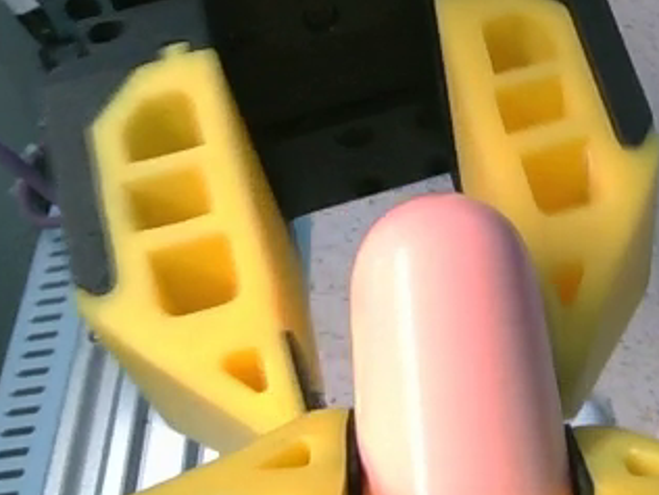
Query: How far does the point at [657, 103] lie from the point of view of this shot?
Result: It's about 46.8 cm away.
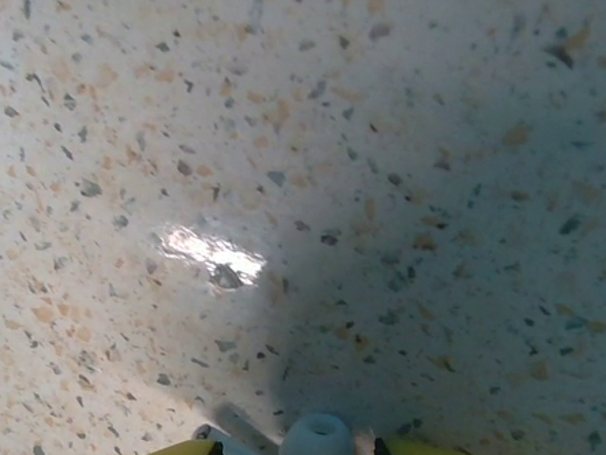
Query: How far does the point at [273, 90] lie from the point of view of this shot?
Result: It's about 8.1 cm away.
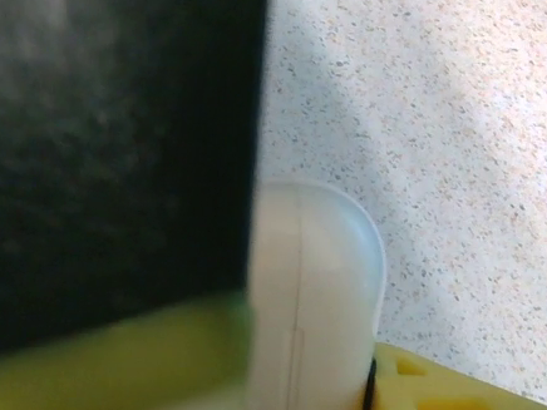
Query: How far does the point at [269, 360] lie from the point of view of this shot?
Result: It's about 6.8 cm away.
